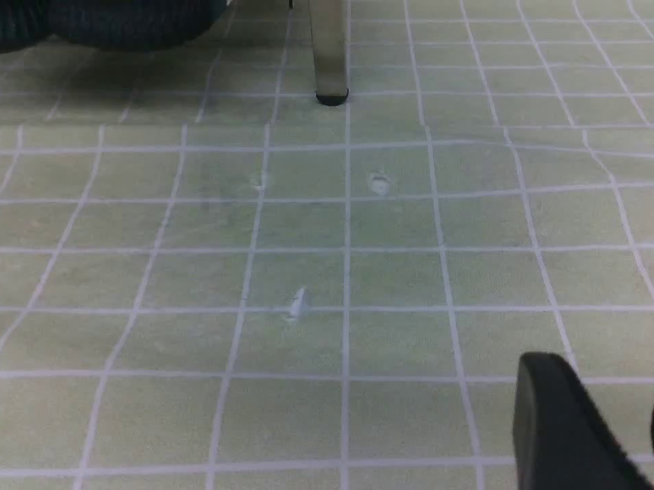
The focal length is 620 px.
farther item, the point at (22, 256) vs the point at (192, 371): the point at (22, 256)
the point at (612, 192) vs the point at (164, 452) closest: the point at (164, 452)
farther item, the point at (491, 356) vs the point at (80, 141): the point at (80, 141)
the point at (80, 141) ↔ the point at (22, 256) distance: 10.0cm
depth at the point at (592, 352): 26.2cm
